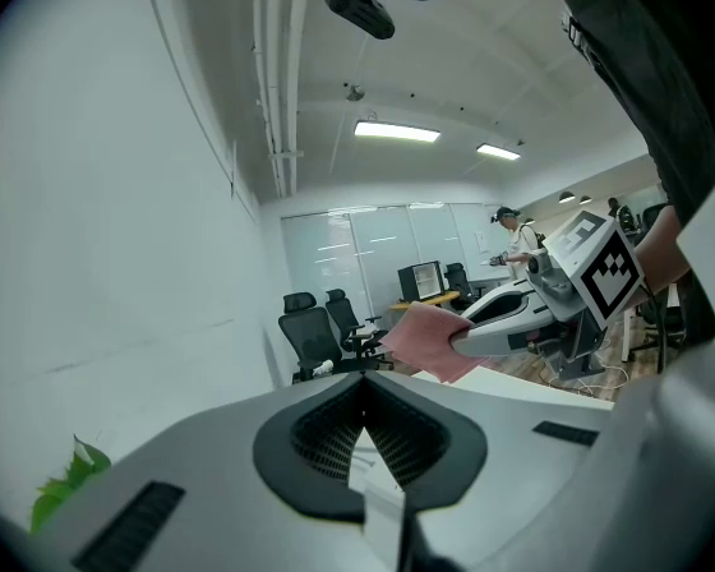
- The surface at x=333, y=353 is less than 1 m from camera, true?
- no
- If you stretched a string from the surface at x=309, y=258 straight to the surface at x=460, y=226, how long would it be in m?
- 3.06 m
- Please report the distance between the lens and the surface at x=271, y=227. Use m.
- 2.64 m
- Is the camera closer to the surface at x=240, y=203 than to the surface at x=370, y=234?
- yes
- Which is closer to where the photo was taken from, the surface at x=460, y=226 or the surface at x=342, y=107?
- the surface at x=342, y=107
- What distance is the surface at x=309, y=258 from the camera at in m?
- 2.81 m
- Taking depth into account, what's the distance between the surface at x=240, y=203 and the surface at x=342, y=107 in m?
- 1.74 m
